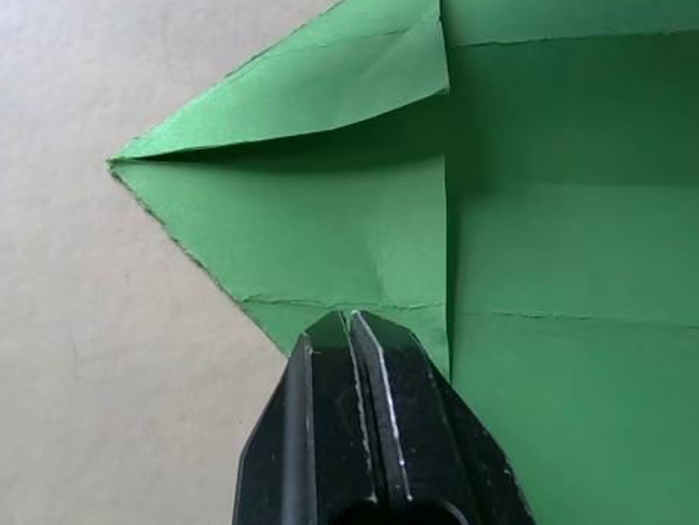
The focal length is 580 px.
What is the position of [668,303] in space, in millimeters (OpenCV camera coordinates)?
(58, 8, 109)

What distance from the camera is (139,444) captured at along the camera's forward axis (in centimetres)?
9.6

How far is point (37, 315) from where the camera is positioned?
0.345 feet

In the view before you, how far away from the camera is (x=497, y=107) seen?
128 millimetres

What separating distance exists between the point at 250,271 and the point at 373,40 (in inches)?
2.50

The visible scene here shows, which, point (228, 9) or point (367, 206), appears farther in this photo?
point (228, 9)

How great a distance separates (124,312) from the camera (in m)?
0.109

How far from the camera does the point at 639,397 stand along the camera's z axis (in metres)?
0.101

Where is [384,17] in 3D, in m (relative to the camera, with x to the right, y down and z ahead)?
(0.008, -0.058, 0.141)

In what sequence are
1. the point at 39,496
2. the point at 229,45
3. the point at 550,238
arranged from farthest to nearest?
the point at 229,45 → the point at 550,238 → the point at 39,496

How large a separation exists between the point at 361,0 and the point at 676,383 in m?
0.111

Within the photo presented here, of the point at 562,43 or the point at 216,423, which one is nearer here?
the point at 216,423

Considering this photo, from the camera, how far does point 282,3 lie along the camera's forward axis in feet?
0.502

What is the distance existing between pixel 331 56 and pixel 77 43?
6.3 cm

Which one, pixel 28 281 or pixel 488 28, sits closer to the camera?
pixel 28 281

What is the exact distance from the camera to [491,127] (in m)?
0.125

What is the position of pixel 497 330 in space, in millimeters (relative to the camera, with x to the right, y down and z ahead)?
(26, 12, 106)

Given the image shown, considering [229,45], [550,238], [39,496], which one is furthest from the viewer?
[229,45]

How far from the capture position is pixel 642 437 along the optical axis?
9.8cm

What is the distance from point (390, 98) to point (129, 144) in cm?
5.8

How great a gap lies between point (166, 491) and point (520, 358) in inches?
2.56

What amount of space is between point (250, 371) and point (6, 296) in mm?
49

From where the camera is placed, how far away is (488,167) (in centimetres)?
12.2
